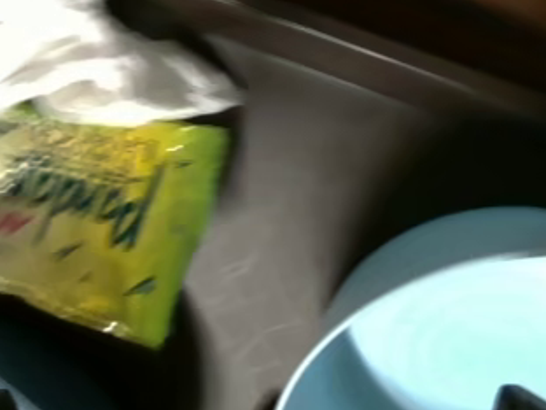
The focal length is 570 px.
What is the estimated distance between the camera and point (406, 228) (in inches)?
6.38

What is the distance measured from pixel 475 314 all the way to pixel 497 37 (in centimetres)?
7.7

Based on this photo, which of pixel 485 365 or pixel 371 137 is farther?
pixel 485 365

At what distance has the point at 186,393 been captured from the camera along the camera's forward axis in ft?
0.644

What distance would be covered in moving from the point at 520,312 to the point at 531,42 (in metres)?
0.074

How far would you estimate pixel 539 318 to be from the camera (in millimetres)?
165

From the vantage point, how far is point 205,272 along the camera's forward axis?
0.175 m

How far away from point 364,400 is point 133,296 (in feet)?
0.265

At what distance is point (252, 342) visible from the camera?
0.184 metres

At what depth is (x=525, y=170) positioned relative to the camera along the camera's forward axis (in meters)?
0.152

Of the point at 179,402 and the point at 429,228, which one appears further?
the point at 179,402

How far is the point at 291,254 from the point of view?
17.0 centimetres

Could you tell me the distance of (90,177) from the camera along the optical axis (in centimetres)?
15.5

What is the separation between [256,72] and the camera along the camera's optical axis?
149 mm

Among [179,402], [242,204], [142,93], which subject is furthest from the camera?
[179,402]

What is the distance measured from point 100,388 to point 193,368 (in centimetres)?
3.2

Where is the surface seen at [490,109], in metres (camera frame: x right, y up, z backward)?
(0.053, 0.023, -0.144)

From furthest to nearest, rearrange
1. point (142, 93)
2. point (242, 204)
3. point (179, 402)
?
point (179, 402) → point (242, 204) → point (142, 93)

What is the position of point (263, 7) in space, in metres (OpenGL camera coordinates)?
(-0.003, 0.047, -0.137)

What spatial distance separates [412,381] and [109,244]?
103 millimetres

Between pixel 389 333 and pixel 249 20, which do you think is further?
pixel 389 333

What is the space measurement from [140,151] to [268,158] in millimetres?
35

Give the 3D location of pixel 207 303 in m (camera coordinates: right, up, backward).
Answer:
(-0.021, -0.032, -0.180)
